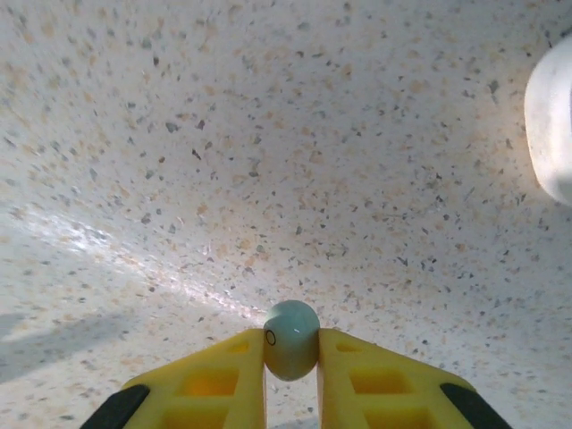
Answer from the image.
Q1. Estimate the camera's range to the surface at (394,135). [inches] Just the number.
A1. 4.8

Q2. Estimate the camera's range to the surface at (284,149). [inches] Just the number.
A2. 4.8

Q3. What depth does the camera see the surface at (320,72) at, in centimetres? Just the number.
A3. 11.6

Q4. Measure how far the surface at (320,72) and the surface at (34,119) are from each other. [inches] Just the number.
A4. 3.8

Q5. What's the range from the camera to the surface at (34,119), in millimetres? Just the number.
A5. 116

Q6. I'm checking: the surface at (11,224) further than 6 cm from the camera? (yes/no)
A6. Yes

